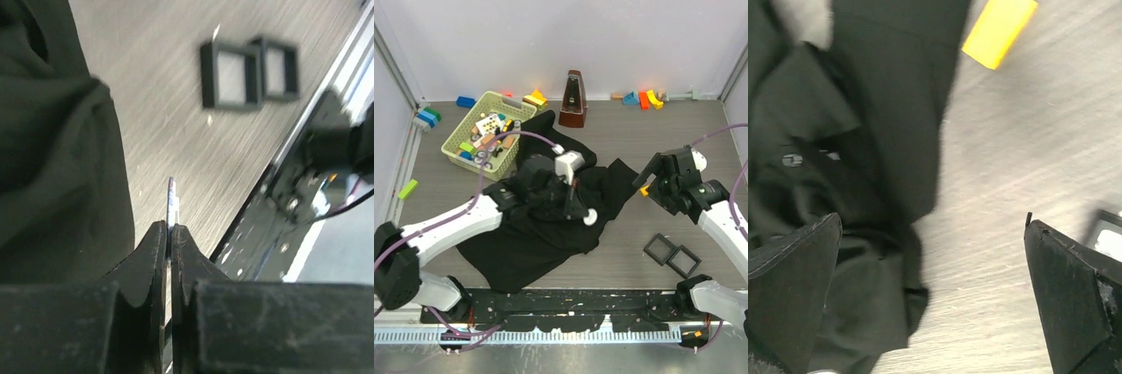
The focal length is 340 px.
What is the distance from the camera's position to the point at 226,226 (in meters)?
0.369

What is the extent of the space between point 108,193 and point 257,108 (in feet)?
0.719

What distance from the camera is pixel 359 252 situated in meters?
0.526

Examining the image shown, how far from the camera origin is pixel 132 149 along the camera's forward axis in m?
0.300

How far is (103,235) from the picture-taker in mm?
214

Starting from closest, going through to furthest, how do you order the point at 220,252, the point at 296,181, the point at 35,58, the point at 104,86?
the point at 35,58, the point at 104,86, the point at 220,252, the point at 296,181

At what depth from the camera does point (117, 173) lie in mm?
223

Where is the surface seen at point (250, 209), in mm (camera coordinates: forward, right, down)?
(389, 72, 26)

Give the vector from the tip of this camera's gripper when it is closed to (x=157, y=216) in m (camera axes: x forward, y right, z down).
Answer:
(0.168, -0.018, 0.009)

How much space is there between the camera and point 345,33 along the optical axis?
50.5 centimetres

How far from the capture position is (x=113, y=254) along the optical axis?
22.7cm

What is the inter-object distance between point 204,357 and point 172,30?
33.7 centimetres

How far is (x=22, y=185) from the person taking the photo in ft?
0.580

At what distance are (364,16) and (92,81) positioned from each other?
1.676 feet

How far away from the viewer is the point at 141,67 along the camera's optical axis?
304 millimetres

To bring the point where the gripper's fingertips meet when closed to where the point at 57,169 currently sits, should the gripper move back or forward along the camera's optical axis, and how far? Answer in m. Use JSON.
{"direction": "forward", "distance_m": 0.027}

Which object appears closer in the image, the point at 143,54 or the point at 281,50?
the point at 143,54

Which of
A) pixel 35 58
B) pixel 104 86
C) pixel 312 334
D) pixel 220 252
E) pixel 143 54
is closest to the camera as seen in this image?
pixel 312 334

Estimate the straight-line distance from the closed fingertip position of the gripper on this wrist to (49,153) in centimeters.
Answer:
8.0

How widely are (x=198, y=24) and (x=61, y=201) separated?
0.250m

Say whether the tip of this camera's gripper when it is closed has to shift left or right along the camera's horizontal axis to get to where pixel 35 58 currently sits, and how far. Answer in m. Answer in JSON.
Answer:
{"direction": "left", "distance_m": 0.072}

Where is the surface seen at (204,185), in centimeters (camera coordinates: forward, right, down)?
(34.9, 1.8, -0.2)

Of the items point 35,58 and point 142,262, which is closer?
point 142,262

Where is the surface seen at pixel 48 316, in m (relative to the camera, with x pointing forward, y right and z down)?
(0.031, -0.013, 0.012)

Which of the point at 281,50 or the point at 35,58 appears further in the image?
the point at 281,50

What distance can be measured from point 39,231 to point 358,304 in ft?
0.597

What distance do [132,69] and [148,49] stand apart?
26 millimetres
